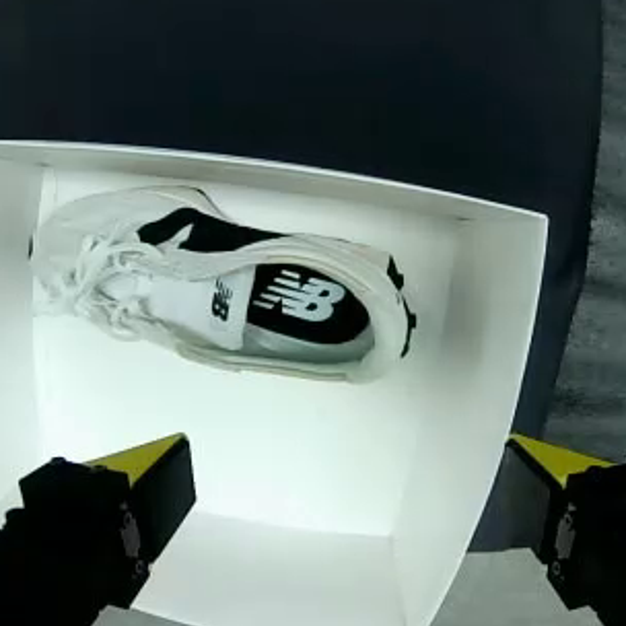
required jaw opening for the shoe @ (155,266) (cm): 8.7
